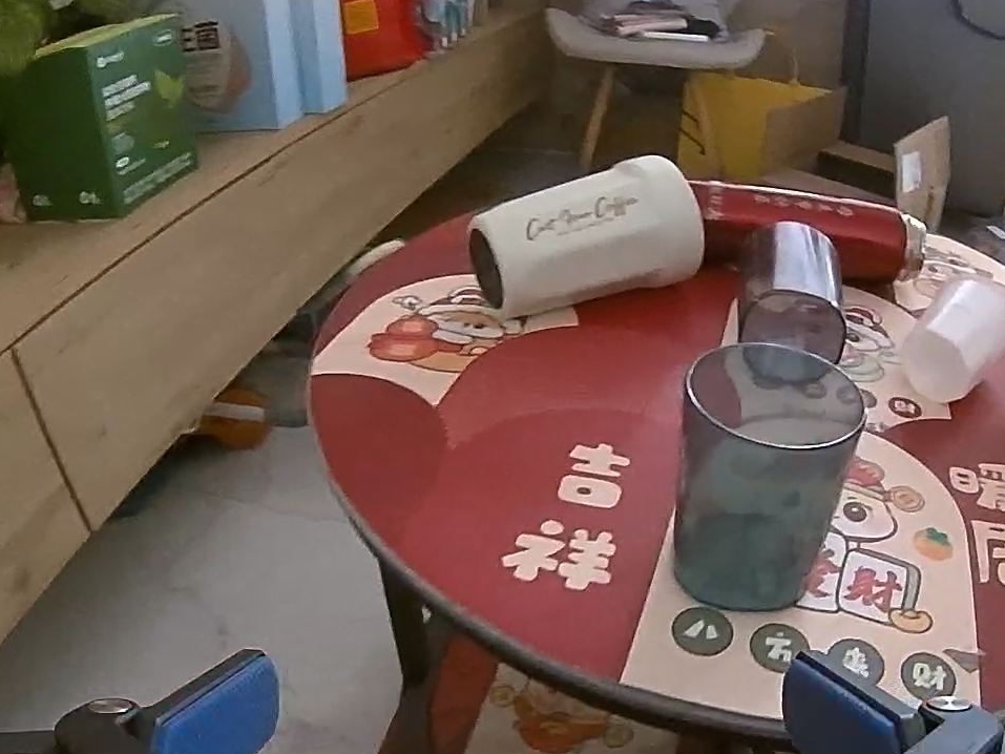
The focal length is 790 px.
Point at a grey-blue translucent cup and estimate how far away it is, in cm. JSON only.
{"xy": [761, 478], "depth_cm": 26.3}
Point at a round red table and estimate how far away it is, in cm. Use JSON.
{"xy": [436, 486], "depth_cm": 37.1}
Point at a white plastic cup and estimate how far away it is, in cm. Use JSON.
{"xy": [961, 339], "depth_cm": 38.9}
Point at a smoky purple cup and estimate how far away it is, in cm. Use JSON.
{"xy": [793, 294], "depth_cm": 39.8}
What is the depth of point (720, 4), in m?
1.542
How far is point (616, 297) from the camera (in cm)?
51.1
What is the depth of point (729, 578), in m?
0.298
